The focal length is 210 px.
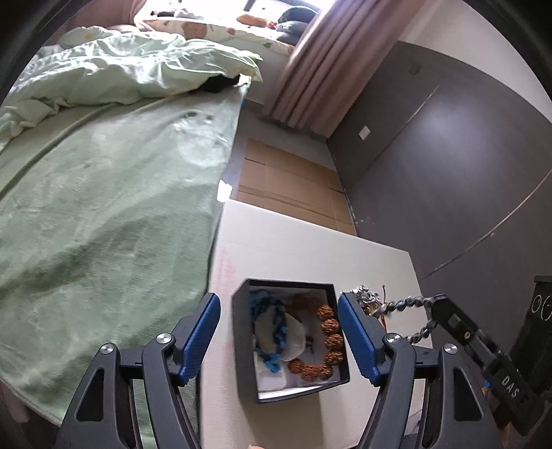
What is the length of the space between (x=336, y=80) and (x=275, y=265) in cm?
153.8

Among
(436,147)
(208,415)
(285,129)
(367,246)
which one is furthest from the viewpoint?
(285,129)

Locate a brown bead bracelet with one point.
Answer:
[329,344]

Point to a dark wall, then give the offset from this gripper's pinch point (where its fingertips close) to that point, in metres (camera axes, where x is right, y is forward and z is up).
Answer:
[449,173], offset (0.711, 0.505, 0.313)

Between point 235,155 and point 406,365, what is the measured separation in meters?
1.195

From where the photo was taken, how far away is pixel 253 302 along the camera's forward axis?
8.19 inches

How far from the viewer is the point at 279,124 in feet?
5.041

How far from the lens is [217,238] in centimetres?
26.9

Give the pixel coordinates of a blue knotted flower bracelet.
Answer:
(276, 324)

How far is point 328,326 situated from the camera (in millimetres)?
202

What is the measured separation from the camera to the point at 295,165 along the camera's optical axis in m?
1.281

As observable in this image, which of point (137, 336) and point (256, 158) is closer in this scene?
point (137, 336)

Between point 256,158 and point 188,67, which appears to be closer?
point 188,67

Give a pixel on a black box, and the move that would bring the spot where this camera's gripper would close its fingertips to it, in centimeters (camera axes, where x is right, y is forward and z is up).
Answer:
(242, 349), offset (-3.3, 4.8, -6.7)

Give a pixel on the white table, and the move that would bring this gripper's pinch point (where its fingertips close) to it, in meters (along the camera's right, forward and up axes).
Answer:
(293, 249), offset (0.024, 0.183, 0.021)

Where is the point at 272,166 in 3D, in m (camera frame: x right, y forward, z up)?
(-0.031, 1.171, 0.422)

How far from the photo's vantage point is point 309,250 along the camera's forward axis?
325 millimetres

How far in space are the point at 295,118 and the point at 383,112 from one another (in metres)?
0.662

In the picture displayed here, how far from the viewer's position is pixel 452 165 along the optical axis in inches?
24.29

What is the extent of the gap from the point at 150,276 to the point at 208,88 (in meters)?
0.582

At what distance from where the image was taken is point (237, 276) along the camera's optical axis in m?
0.252

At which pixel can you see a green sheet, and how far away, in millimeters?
(104, 207), 210 millimeters

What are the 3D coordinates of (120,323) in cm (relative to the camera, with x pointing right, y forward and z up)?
(-16.0, 16.1, -8.5)
